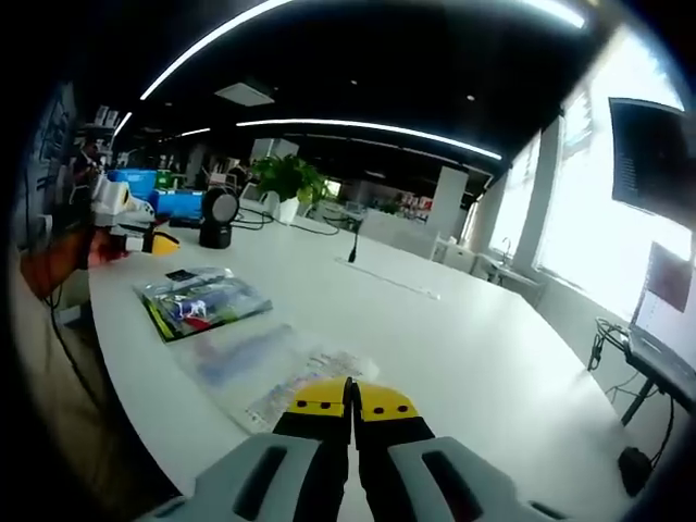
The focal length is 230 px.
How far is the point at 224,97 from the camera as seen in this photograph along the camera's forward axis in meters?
2.870

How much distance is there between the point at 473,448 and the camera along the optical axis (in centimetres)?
14.4

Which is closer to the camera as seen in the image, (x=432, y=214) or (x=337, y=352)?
(x=337, y=352)

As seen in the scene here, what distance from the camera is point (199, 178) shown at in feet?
13.728

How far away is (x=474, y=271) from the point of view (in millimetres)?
2555

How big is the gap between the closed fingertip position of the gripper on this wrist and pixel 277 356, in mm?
131

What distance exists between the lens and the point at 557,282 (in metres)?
1.208

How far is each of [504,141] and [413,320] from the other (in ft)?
12.840

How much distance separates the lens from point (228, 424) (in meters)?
0.117

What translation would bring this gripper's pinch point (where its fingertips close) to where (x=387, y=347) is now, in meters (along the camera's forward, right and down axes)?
(0.161, 0.023, 0.048)

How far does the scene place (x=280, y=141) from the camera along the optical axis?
4828mm

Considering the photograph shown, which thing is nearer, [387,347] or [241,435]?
[241,435]

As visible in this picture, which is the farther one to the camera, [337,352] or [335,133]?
[335,133]

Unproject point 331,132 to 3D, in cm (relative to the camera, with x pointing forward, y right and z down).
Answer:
(440.0, -66.6, -299.7)

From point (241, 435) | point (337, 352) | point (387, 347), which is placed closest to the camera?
point (241, 435)

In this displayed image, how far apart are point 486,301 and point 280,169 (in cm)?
94.0

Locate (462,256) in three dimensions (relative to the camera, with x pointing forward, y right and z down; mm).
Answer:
(2845, 1336, -166)

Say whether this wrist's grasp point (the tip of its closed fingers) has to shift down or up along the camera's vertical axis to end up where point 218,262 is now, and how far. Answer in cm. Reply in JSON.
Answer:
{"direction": "up", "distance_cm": 6.7}

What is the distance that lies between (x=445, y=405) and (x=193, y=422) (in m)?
0.234

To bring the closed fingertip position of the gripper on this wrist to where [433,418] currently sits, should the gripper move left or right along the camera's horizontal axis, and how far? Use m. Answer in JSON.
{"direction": "right", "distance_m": 0.058}

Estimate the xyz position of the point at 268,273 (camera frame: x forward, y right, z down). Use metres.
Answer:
(0.404, -0.173, 0.009)

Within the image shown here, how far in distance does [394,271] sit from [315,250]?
238 mm

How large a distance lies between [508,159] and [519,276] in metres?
3.116

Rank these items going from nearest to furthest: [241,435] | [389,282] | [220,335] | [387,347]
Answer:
[241,435] → [220,335] → [387,347] → [389,282]

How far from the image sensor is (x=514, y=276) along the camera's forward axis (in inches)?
57.58

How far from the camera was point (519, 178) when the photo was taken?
8.868ft

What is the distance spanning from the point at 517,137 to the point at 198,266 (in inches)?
156.07
